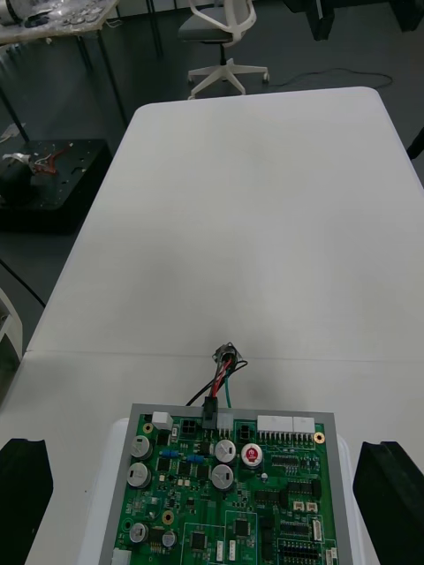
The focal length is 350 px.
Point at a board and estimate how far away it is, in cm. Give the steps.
Pixel: (289, 505)
Edge pixels: (125, 489), (330, 489)
Span in the image = 330 − 125 = 205 px
Actual span ≈ 17.1 cm
Depth = focal length × actual span / span in the image = 350 × 17.1 / 205 = 29.2 cm
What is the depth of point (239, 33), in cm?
217.9
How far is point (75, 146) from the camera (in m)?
2.053
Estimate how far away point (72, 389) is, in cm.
52.1
